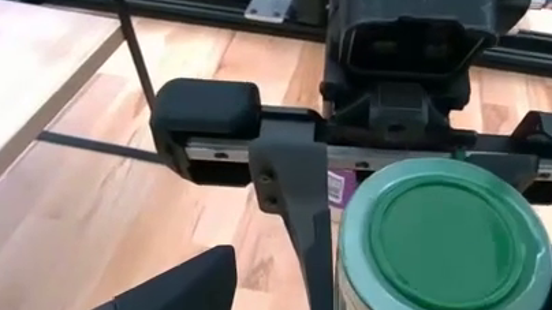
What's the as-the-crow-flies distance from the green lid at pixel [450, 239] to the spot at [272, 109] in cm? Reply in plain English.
Estimated: 10.5 centimeters.
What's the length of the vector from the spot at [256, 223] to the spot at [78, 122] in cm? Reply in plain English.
That's roughly 22.6 centimeters.
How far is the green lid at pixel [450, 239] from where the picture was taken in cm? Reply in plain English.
Looks like 8.6 centimeters.
